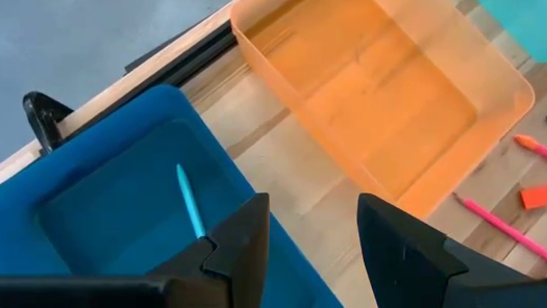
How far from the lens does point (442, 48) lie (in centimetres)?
36.7

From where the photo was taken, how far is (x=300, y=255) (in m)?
0.28

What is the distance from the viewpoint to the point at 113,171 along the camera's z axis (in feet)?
1.10

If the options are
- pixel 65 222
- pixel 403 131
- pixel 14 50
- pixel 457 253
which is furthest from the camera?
pixel 14 50

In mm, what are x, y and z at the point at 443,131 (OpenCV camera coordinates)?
(191, -25, 368)

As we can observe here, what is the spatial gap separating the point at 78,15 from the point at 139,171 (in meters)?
1.23

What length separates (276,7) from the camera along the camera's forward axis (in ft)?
1.21

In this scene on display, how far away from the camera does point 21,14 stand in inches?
49.70

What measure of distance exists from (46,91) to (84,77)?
5.37 inches

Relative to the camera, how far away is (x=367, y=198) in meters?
0.10

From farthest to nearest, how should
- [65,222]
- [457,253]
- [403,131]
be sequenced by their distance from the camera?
[403,131] → [65,222] → [457,253]

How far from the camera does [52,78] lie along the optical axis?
1.23 m

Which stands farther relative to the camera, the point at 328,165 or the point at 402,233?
the point at 328,165

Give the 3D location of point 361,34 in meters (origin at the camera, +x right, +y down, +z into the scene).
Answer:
(0.101, -0.138, 0.383)

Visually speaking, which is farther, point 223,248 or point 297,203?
point 297,203

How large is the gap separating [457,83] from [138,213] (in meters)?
0.37

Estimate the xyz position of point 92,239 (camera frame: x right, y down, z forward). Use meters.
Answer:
(-0.170, 0.081, 0.324)

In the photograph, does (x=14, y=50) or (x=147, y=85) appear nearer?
(x=147, y=85)

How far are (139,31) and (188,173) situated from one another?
1.12m

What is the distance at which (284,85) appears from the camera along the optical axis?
0.31 meters

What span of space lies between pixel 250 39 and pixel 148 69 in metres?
0.11

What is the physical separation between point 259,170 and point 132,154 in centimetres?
12.7

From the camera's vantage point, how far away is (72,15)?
1271 millimetres
